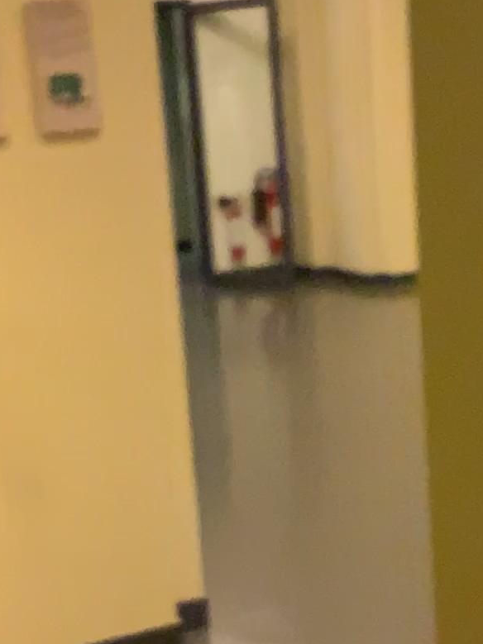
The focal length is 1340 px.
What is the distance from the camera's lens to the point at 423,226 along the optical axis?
0.68 m

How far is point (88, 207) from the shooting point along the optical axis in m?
3.35

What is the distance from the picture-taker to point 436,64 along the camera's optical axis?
660mm

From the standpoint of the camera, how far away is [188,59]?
355 centimetres

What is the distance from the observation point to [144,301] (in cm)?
350

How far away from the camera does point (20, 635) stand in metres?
3.43

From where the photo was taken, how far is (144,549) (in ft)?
11.6

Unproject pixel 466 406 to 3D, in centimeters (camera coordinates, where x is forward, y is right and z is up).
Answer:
(67, 11, -4)

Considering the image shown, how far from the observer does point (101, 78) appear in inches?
129

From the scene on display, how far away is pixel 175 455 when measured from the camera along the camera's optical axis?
11.7 feet
